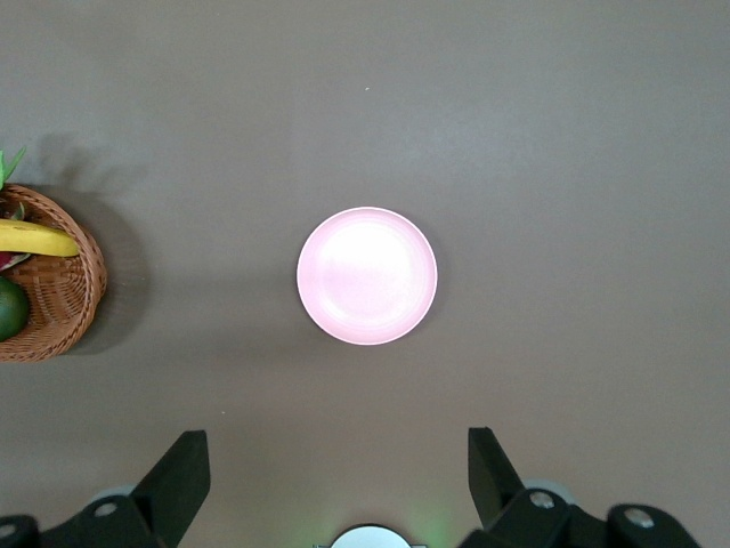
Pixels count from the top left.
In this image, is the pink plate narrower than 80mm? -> Nope
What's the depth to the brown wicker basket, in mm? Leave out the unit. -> 635
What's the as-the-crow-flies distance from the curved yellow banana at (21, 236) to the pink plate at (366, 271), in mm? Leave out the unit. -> 439
